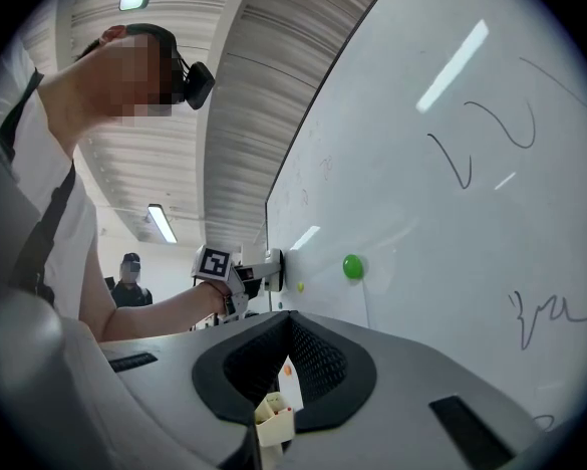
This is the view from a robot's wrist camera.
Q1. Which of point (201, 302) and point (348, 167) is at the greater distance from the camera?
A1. Point (201, 302)

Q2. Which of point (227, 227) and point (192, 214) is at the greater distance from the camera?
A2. Point (227, 227)

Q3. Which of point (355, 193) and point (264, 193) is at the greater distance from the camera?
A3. Point (264, 193)

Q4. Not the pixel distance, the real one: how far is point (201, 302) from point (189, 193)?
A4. 2.31 m

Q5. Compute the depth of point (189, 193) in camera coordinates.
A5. 1.95 m

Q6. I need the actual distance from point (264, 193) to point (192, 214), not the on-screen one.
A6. 1.36 m

